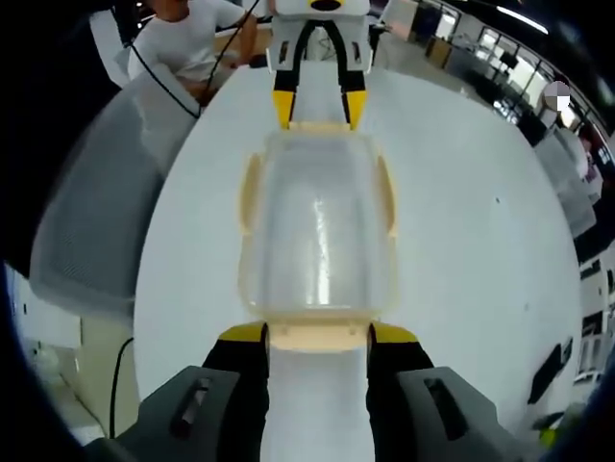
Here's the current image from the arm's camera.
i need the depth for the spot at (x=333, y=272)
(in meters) 0.172
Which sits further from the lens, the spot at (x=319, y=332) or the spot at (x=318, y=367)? spot at (x=318, y=367)
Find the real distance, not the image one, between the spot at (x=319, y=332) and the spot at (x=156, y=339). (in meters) 0.213
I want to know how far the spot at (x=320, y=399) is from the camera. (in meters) 0.156
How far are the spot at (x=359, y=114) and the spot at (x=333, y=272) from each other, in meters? 0.155
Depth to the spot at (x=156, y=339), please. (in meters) 0.165
